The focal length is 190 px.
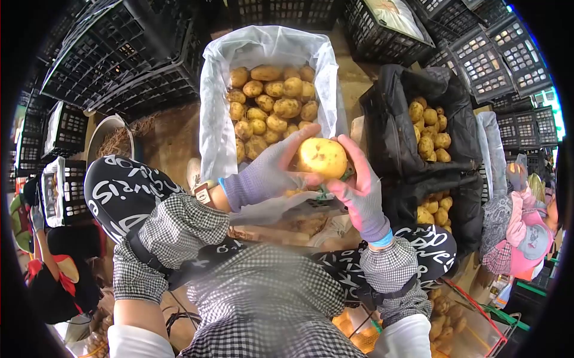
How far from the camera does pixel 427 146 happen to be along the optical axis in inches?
22.09

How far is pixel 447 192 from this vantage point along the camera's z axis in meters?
0.655

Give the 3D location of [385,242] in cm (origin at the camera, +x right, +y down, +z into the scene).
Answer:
(15.9, 10.0, 26.9)

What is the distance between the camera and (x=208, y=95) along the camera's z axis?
37.6cm

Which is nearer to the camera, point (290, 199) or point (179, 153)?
point (290, 199)

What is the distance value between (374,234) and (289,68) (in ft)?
1.813

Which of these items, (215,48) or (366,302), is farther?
(215,48)

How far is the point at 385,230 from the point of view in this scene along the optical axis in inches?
10.54

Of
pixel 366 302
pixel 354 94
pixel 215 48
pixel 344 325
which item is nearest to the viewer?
pixel 366 302

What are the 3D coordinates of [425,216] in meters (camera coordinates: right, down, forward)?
(0.518, 0.129, 0.561)

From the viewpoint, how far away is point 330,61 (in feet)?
1.350

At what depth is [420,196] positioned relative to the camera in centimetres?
42.5

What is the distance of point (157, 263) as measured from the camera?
0.200 metres

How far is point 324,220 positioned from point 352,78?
66.9cm

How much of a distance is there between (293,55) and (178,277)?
0.631 m

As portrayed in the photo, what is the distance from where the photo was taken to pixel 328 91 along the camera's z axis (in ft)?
1.387

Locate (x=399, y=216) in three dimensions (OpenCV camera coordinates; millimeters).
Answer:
(306, 96, 448)

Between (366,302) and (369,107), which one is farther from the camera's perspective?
(369,107)

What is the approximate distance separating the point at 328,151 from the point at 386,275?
0.247 metres

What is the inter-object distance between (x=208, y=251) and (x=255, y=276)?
109mm

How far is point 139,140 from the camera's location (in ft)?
2.148

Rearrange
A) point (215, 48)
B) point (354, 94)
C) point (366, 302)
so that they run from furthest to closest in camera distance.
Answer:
point (354, 94) → point (215, 48) → point (366, 302)

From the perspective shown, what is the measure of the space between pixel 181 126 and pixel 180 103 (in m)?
0.100
